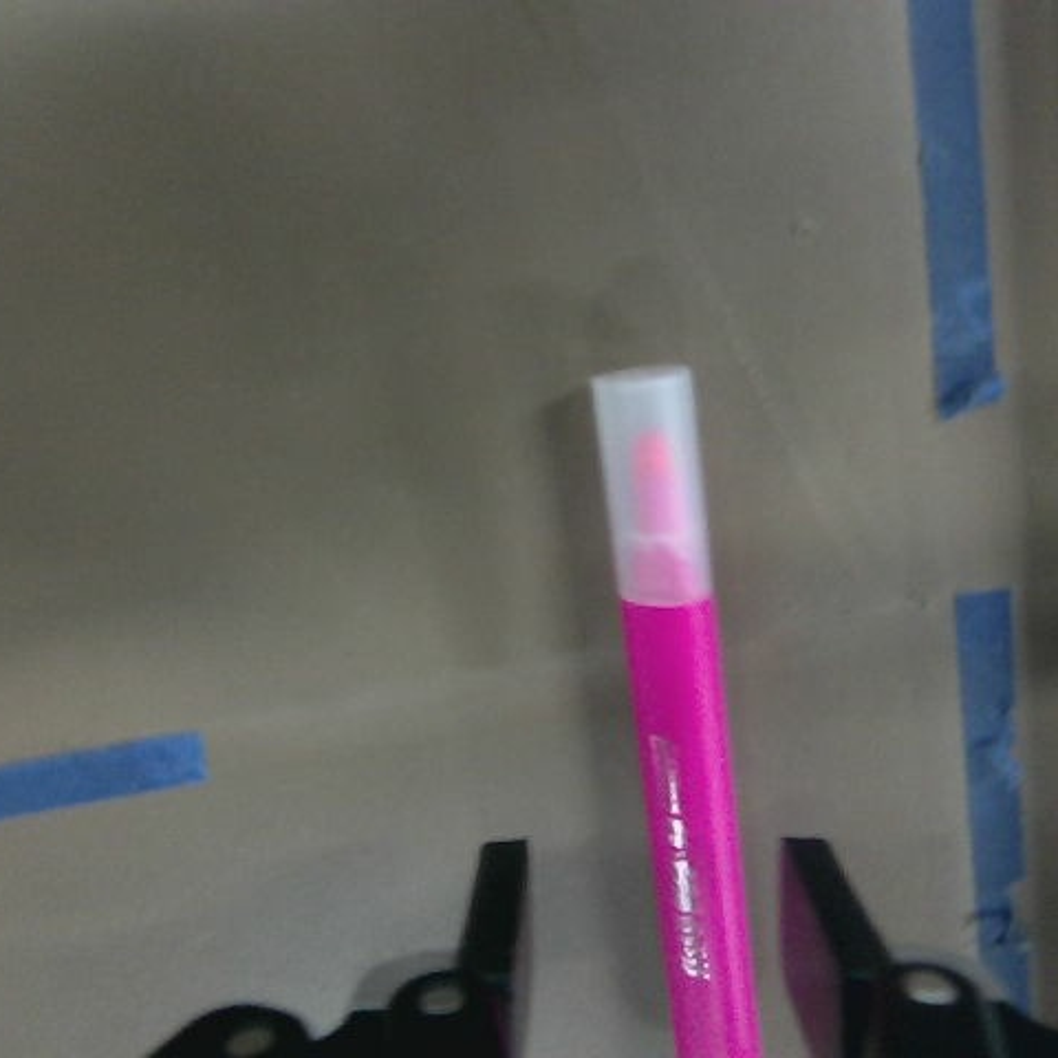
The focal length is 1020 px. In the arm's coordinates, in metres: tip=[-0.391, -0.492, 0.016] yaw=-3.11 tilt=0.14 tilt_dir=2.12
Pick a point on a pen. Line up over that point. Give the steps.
Pen: pixel (644, 408)
Spot straight below the gripper: (632, 813)
Offset right in the picture ≈ 0.002 m
Offset up in the picture ≈ 0.075 m
Picture right, in the arm's axes = (cos(yaw), sin(yaw)) = (cos(-3.11), sin(-3.11)) = (-1.000, -0.032)
Picture up, in the arm's axes = (-sin(yaw), cos(yaw)) = (0.032, -1.000)
Move = offset right × picture right + offset up × picture up = 0.002 × (-1.000, -0.032) + 0.075 × (0.032, -1.000) = (0.000, -0.075) m
Goal = tip + move = (-0.391, -0.492) + (0.000, -0.075) = (-0.391, -0.567) m
Length of the move = √(0.000² + (-0.075)²) = 0.075 m
Lined up before moving (within 0.02 m)? 0.075 ≥ 0.02, so no
